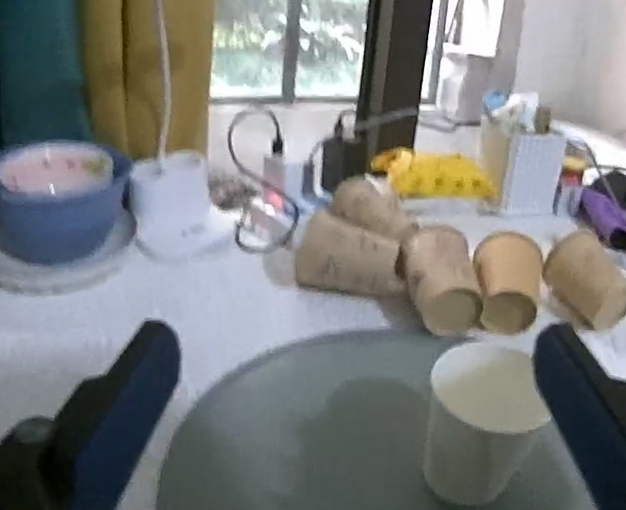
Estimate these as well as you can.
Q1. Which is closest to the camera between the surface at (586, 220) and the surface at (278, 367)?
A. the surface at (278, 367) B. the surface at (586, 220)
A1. A

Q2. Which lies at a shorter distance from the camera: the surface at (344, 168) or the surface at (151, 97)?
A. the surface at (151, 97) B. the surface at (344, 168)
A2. A

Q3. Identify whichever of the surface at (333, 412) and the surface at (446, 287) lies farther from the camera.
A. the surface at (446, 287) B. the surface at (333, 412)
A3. A

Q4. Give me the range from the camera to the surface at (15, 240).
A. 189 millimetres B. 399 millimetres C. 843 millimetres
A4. B

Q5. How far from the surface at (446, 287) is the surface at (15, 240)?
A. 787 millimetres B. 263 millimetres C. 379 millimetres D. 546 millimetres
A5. C

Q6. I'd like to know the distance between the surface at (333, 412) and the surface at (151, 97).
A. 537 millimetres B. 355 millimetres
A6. B

